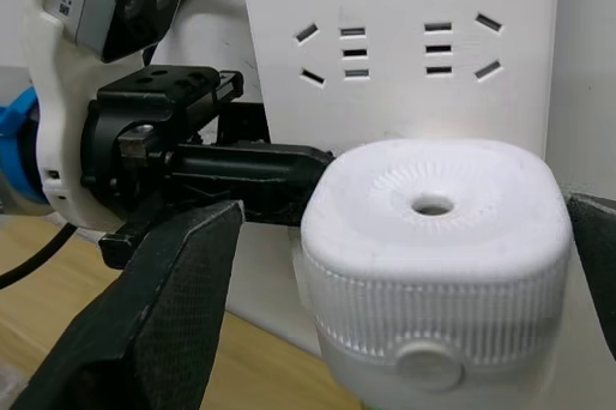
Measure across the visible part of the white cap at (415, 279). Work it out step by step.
Actual size ≈ 5.0 cm
Opposite edges: (306, 279), (565, 279)
Size in pixels = 565 - 306 = 259 px
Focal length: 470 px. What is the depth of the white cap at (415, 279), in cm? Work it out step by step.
Depth = focal length × actual size / size in pixels = 470 × 5.0 / 259 = 9.1 cm
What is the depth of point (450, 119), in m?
0.136
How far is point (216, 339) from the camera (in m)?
0.083
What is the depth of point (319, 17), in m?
0.129
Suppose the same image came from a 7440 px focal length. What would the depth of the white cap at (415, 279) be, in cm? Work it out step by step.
Depth = focal length × actual size / size in pixels = 7440 × 5.0 / 259 = 143.6 cm
